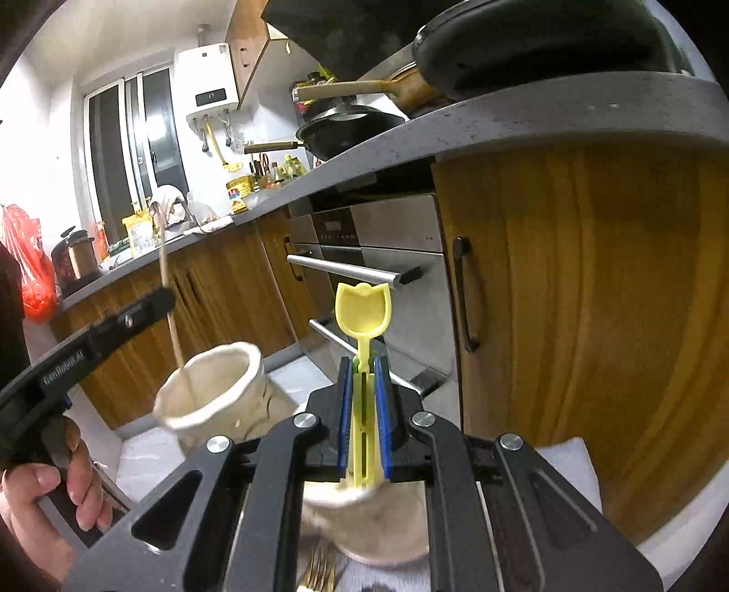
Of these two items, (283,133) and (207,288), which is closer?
(207,288)

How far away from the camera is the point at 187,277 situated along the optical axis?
1.067 metres

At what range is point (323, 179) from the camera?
0.459 meters

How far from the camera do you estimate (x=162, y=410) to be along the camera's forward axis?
131 millimetres

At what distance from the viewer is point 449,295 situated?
1.185ft

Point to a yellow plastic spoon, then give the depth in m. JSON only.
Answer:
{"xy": [363, 310], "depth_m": 0.136}

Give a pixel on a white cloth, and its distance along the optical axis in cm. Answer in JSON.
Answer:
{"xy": [570, 460], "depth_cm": 16.1}

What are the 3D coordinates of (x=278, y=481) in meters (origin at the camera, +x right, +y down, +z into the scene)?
(-0.020, 0.044, 0.055)

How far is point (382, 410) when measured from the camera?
8.6cm

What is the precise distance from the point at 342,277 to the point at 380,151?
1.134ft

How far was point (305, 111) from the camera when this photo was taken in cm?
124.3

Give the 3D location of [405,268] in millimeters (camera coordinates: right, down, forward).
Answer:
(66, -45, 418)

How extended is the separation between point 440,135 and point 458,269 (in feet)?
0.489

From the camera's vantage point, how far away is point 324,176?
45.1 centimetres

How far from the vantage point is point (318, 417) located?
0.265 ft

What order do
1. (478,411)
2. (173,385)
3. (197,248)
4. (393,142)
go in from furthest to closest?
1. (197,248)
2. (478,411)
3. (393,142)
4. (173,385)

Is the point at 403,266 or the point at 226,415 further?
the point at 403,266

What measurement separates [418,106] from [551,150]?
0.417 meters

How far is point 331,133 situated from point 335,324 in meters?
0.599
